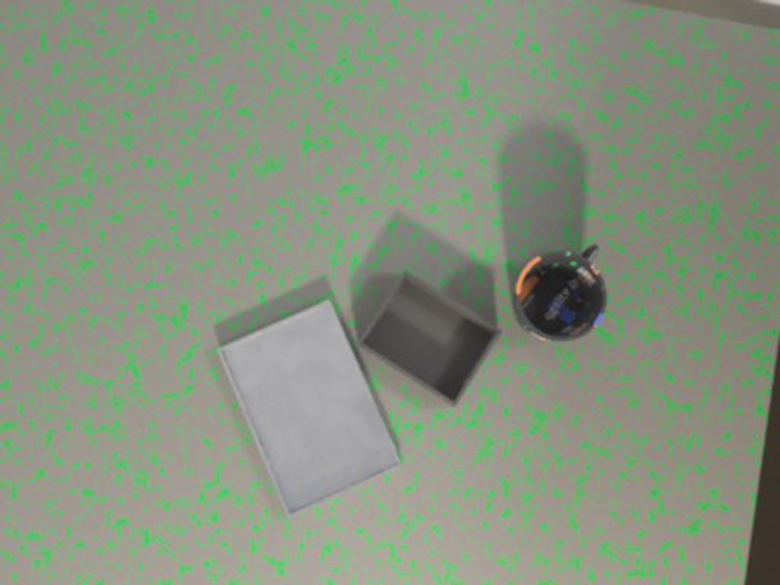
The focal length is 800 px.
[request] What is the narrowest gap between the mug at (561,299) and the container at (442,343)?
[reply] Approximately 21 millimeters.
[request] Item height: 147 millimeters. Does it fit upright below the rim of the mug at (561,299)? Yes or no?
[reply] No.
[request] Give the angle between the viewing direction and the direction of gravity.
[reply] Approximately 7°.
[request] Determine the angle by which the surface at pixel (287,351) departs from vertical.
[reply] Approximately 90°.
